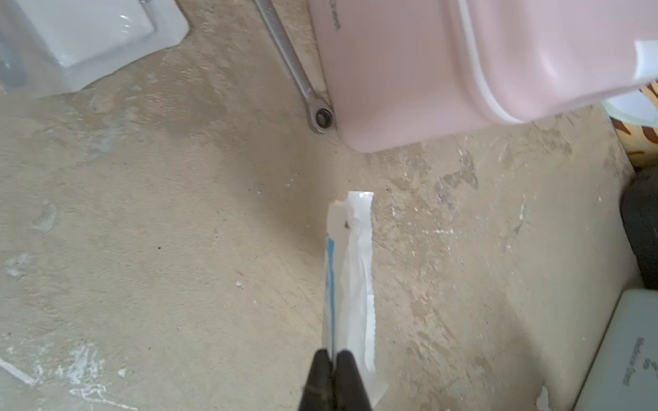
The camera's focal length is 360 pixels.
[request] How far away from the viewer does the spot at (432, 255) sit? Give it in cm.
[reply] approx. 30.2 centimetres
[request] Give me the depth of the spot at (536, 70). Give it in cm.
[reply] approx. 13.0 centimetres
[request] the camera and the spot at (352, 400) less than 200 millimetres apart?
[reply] yes
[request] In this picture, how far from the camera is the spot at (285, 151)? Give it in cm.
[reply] approx. 24.0 centimetres
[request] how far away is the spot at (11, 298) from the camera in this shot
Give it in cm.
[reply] approx. 17.5 centimetres
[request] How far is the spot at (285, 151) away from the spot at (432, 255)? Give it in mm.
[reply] approx. 149 millimetres
